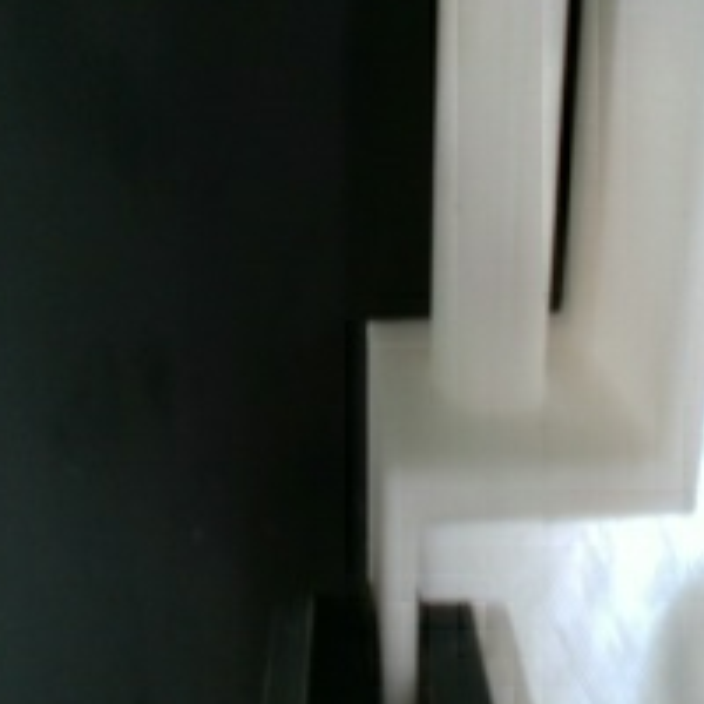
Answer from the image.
Query: distance camera the point at (329,427)
Result: The point at (329,427) sits 3.8 in from the camera.
Query: distance camera the point at (44,33)
Result: The point at (44,33) sits 3.1 in from the camera.
Query: distance camera the point at (1,473)
Result: The point at (1,473) sits 3.7 in from the camera.
Query: distance camera the point at (149,642)
Result: The point at (149,642) sits 4.0 in from the camera.
